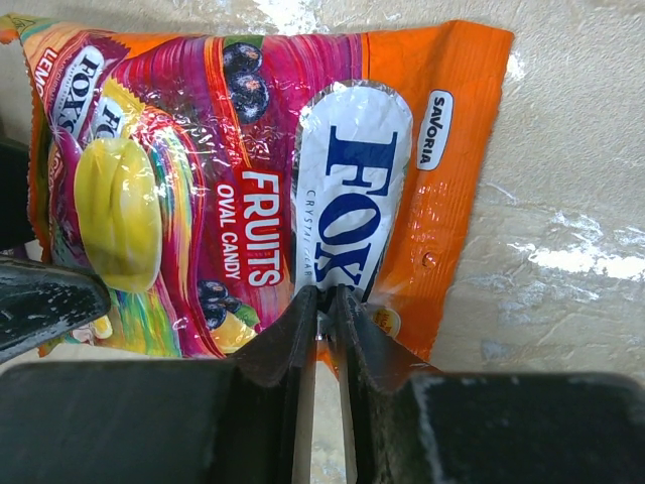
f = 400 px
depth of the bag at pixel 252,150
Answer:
11.1 centimeters
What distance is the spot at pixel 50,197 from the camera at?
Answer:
12.9 centimeters
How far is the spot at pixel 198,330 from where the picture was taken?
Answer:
14.3 centimeters
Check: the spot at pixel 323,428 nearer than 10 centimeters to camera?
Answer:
Nope
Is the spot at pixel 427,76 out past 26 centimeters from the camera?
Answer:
Nope
